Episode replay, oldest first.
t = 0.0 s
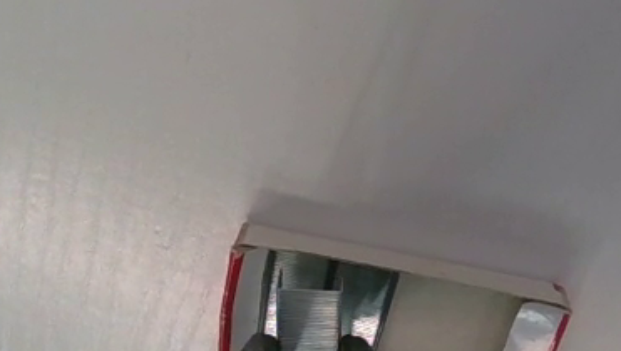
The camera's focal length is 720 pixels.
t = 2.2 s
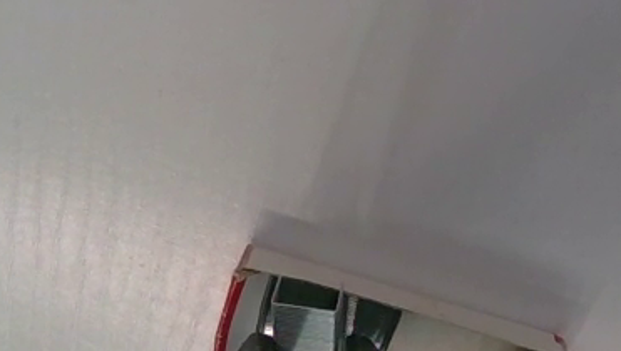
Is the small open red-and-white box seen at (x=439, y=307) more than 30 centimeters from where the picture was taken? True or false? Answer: False.
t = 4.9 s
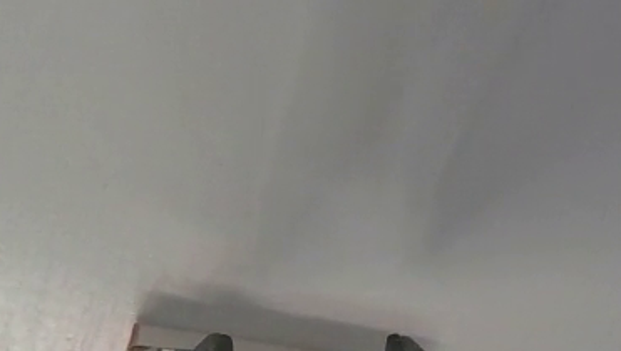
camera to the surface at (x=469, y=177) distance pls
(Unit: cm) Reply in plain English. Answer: 16.0 centimeters, roughly.
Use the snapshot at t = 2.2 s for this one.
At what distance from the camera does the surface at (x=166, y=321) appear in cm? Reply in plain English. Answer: Roughly 16.0 centimeters from the viewpoint.
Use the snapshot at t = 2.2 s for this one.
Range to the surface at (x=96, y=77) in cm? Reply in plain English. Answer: I'd estimate 14.0 centimeters.
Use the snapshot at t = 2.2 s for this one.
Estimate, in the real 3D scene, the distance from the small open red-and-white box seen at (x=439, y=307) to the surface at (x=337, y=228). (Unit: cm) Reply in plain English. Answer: Roughly 2.6 centimeters in a straight line.
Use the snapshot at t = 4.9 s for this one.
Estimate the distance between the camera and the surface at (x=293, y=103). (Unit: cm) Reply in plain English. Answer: The depth is 15.1 centimeters.
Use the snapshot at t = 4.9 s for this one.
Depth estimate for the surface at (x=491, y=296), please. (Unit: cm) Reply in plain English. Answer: Around 17.0 centimeters.
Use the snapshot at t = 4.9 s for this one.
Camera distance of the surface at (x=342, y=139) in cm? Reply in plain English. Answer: The camera is 15.5 centimeters from the surface at (x=342, y=139).
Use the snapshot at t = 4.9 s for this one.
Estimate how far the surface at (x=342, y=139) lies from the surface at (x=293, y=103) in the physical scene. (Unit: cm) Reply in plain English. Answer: Best guess: 1.3 centimeters.
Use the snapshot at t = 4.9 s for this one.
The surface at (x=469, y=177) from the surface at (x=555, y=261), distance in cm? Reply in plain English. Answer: ~3.1 centimeters
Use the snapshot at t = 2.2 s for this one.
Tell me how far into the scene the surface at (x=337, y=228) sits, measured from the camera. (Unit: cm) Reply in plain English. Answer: Roughly 14.3 centimeters.
